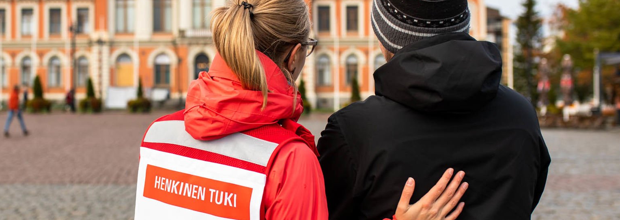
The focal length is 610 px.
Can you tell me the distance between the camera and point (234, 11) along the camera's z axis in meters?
1.56

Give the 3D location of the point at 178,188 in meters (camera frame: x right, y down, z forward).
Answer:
(-0.36, 0.21, 1.62)

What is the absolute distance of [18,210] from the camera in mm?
6213

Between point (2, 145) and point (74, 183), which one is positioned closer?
point (74, 183)

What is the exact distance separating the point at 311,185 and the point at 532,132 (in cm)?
63

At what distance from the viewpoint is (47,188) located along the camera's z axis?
7.88m

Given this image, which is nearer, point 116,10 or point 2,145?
point 2,145

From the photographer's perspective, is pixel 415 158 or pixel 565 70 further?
pixel 565 70

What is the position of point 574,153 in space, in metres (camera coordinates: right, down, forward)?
(5.74, 0.95, 13.46)

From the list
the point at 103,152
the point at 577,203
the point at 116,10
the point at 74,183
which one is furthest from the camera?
the point at 116,10

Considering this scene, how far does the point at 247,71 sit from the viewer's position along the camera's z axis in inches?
59.0

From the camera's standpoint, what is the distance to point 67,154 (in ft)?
40.7

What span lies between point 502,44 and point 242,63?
66.8 metres

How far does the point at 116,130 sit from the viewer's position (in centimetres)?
2021

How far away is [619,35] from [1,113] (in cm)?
3495

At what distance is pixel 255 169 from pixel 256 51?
0.32 meters

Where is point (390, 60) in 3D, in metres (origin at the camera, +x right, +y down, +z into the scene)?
(0.21, -0.13, 1.57)

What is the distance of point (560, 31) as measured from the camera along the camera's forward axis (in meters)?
54.9

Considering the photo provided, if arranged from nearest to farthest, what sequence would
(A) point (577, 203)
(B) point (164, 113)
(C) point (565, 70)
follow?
(A) point (577, 203)
(C) point (565, 70)
(B) point (164, 113)

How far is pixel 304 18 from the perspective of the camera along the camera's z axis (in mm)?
1654

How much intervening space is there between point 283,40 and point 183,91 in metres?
42.8

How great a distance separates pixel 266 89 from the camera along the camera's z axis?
1469mm

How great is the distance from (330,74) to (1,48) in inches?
984
